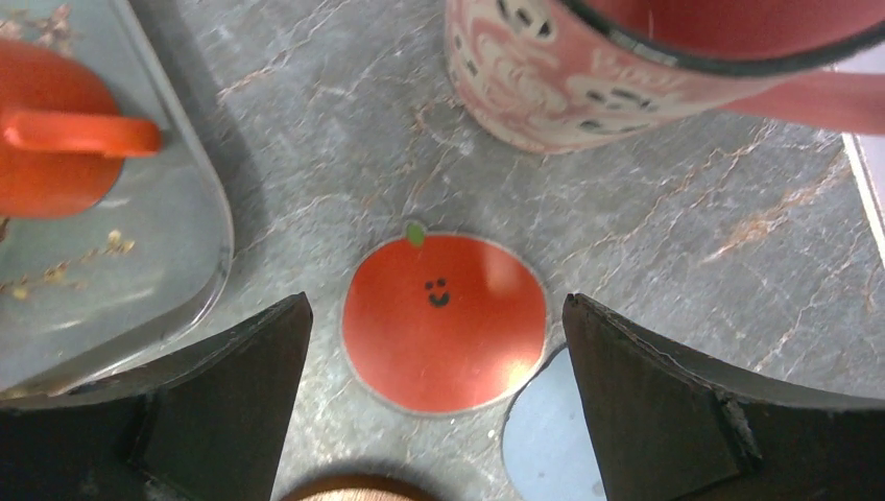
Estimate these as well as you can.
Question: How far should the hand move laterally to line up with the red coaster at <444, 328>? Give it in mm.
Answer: 3 mm to the right.

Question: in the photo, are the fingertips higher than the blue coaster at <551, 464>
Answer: Yep.

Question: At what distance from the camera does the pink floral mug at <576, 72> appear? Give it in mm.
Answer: Around 83 mm.

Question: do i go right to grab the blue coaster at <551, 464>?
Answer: Yep.

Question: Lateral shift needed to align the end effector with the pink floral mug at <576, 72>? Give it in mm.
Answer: 27 mm to the right.

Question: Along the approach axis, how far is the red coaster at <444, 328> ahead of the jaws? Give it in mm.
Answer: Around 13 mm.

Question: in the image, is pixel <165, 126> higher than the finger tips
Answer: Yep.

